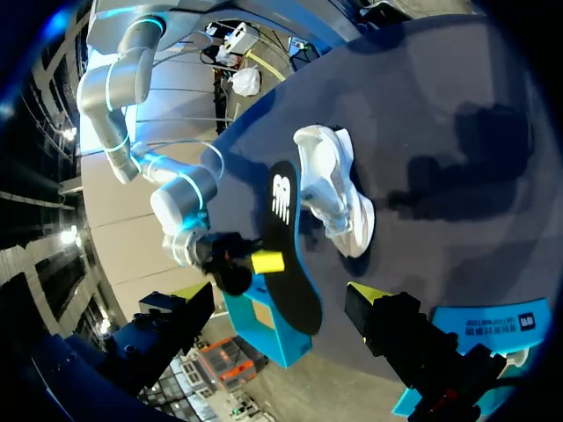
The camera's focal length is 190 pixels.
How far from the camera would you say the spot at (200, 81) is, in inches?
About 75.6 in.
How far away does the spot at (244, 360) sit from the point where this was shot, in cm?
About 234.7 cm.
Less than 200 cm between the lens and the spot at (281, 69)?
Yes.
